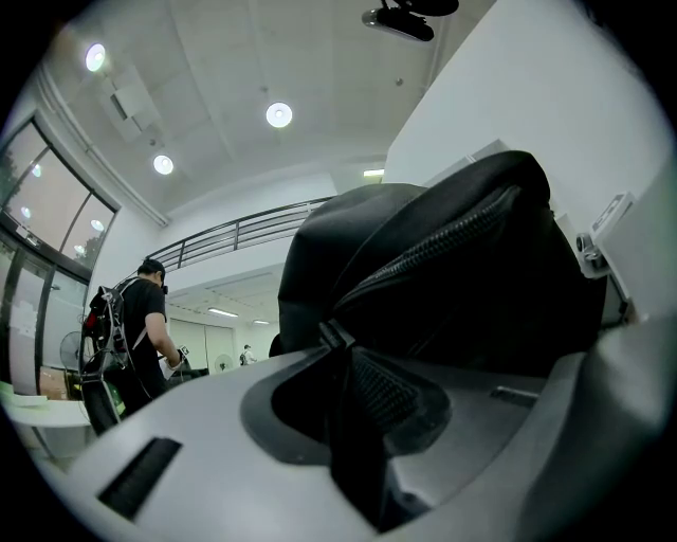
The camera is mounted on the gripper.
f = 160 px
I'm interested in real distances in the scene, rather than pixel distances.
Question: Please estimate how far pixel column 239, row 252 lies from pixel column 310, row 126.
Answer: Somewhere around 11 feet.

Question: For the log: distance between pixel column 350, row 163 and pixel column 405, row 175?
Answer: About 7 feet.

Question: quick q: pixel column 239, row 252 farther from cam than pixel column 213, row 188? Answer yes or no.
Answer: no

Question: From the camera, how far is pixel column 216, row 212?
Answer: About 10 feet.

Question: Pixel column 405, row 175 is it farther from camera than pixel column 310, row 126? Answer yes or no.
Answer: no

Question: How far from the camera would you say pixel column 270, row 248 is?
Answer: About 8 feet.

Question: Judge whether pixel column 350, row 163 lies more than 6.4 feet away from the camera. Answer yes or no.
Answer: yes

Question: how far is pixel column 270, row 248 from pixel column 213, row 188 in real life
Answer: It comes to 8 feet.

